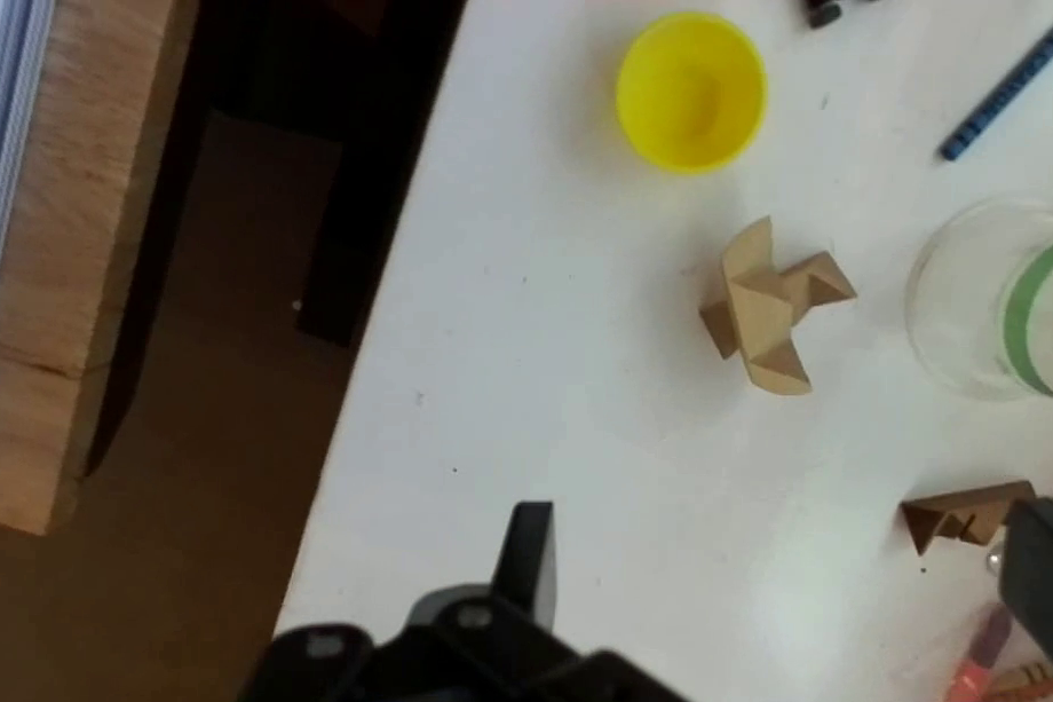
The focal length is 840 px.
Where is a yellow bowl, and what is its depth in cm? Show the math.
Pixel: (690, 93)
Edge pixels: (615, 93), (767, 93)
Apparent size = 767 − 615 = 152 px
Physical size ≈ 5.9 cm
Distance from the camera = focal length × physical size / apparent size = 840 × 5.9 / 152 = 32.6 cm
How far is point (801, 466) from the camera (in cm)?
40.0
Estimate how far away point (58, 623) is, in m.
1.371
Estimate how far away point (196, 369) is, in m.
1.276
